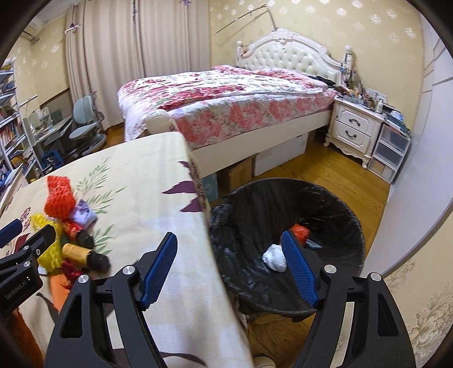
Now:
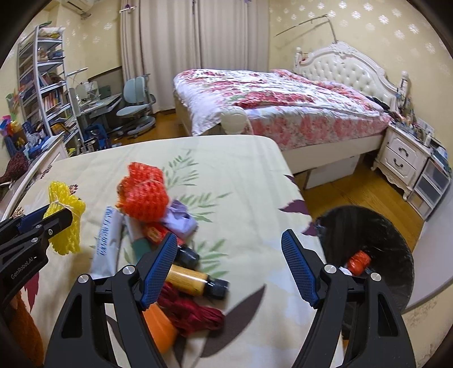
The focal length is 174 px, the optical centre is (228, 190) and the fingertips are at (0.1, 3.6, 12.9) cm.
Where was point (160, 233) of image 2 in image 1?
[69, 226]
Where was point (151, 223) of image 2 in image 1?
[65, 220]
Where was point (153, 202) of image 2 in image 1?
[59, 202]
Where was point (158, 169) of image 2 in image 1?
[65, 178]
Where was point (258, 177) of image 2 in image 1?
[152, 168]
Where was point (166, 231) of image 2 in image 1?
[74, 224]
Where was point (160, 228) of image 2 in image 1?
[70, 223]
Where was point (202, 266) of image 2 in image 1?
[96, 247]
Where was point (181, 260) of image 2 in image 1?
[78, 242]
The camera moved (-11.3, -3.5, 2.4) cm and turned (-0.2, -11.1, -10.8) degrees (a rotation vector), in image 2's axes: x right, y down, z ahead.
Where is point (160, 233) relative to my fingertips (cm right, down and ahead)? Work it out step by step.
Match in image 1: (69, 226)
Lens distortion: too large to triangulate
Depth: about 16.9 cm
Right of the camera: about -7.2 cm
Down from the camera: about 4.5 cm
Offset = (right, down, depth) - fingertips = (-7.2, 4.5, 16.9) - (0.1, 3.6, 12.9) = (-7.3, 0.9, 4.0) cm
Would closing now pinch that exact spot? no
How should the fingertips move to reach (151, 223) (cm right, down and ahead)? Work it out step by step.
Match in image 1: (65, 220)
Lens distortion: too large to triangulate
Depth: about 17.5 cm
Right of the camera: about -8.4 cm
Down from the camera: about 3.6 cm
Offset = (right, down, depth) - fingertips = (-8.4, 3.6, 17.5) - (0.1, 3.6, 12.9) = (-8.5, 0.0, 4.6) cm
Would closing now pinch that exact spot? no
